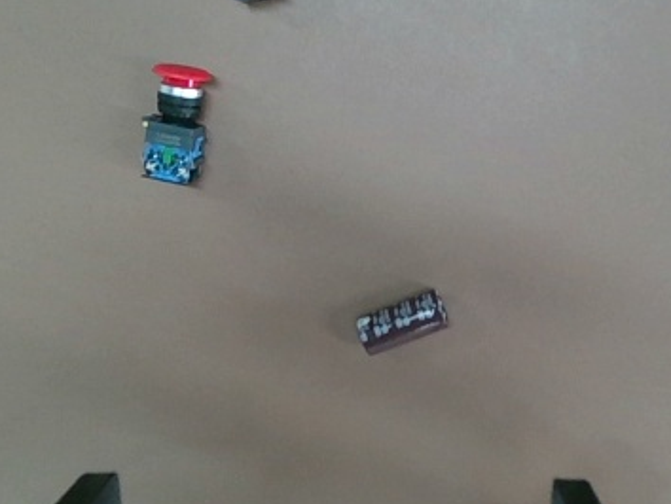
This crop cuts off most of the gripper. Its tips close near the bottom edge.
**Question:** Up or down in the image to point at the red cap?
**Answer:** up

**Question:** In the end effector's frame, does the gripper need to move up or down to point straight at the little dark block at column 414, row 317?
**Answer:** down

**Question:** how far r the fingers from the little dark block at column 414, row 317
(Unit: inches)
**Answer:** 14.1

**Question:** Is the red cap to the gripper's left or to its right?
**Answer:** left

